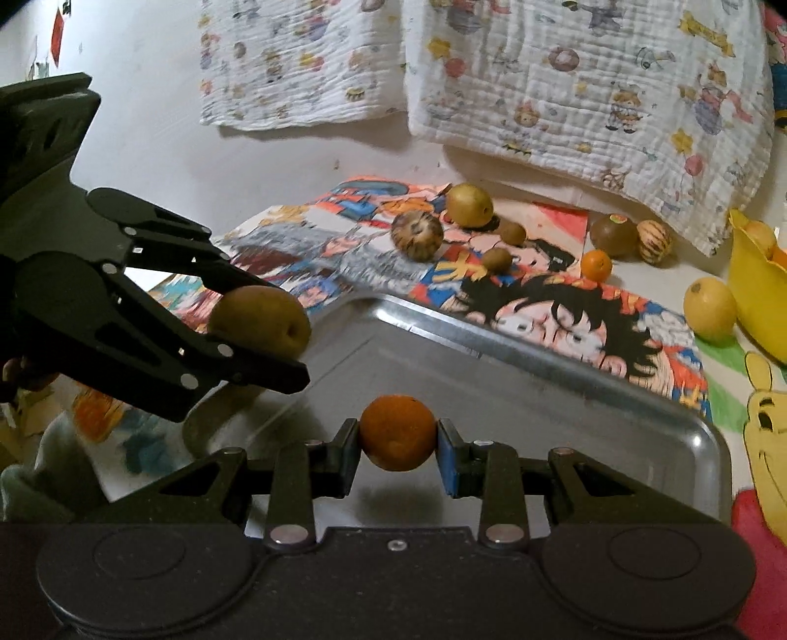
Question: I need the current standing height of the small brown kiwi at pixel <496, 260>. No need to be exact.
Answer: approx. 19 millimetres

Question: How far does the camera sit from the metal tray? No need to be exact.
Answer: approx. 218 millimetres

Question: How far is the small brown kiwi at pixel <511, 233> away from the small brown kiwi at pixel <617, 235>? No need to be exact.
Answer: approx. 127 millimetres

